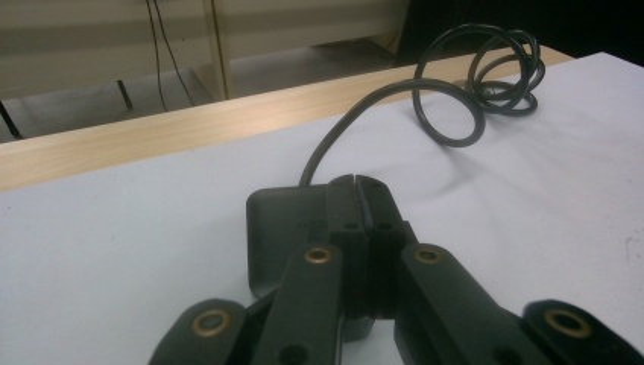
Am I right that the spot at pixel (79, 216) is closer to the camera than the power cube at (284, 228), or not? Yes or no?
no
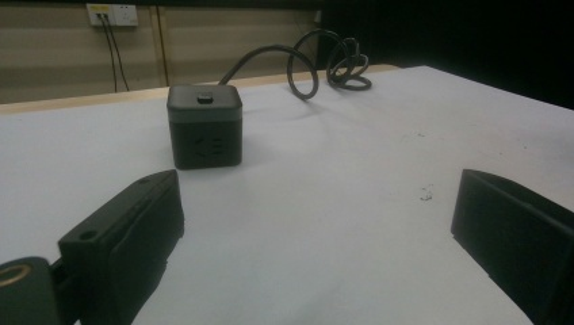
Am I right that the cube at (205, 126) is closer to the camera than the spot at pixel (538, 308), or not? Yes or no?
no
